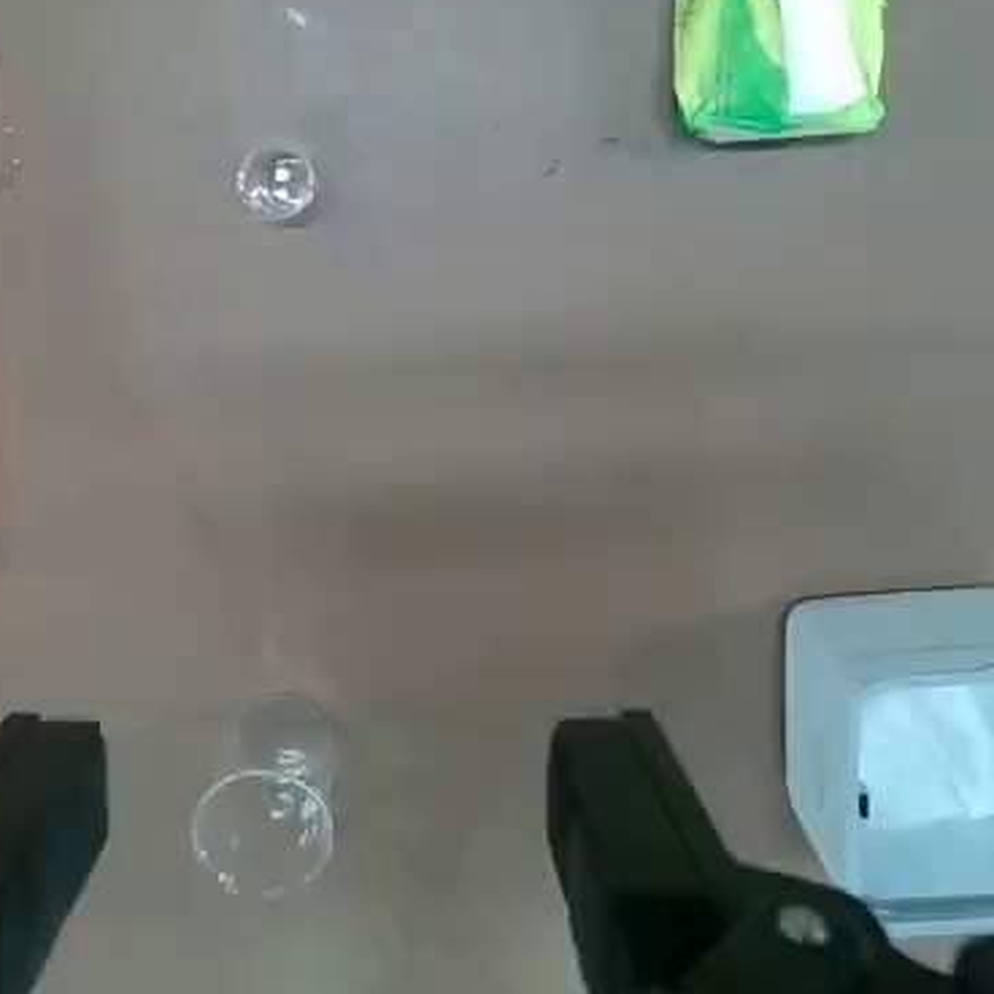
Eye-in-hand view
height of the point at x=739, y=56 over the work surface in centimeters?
5.4
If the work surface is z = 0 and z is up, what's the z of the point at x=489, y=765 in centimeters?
0.0
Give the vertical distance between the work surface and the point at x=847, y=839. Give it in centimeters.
11.4
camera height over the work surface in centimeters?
59.8
